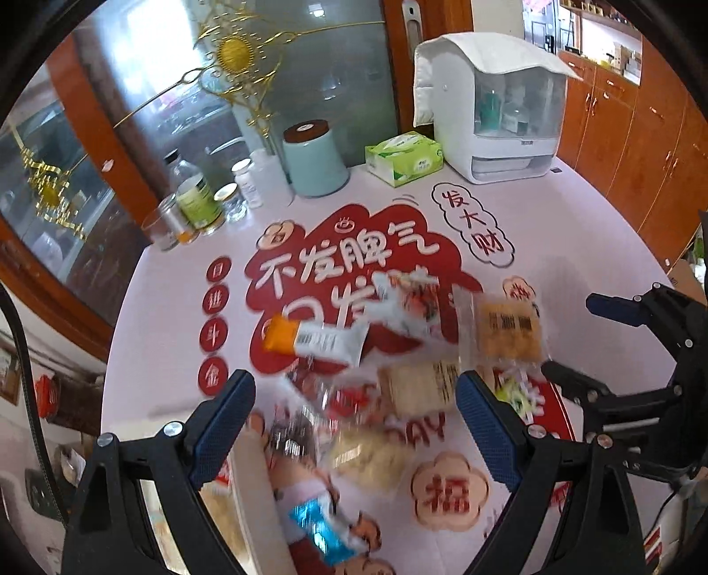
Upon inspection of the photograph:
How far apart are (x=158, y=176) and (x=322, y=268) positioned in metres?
0.47

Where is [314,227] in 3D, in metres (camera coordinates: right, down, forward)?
(-0.066, -0.127, 0.462)

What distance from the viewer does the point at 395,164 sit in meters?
0.44

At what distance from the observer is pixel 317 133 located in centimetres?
41.5

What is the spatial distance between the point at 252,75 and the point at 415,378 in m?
0.58

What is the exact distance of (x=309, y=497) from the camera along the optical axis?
0.771ft

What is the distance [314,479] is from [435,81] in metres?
0.65

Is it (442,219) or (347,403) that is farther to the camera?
(442,219)

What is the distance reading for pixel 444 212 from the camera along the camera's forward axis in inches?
17.00

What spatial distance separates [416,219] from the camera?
0.43m

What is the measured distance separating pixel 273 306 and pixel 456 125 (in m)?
0.44

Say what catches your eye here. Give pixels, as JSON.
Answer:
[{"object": "glass door", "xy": [146, 67]}]

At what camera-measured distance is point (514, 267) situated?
348 mm

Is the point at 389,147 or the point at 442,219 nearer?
the point at 442,219

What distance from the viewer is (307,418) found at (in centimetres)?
28.5

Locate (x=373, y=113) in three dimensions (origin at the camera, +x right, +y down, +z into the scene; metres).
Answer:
(0.047, -0.415, 0.502)

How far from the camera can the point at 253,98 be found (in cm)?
40.6

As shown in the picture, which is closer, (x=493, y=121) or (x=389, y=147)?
(x=493, y=121)
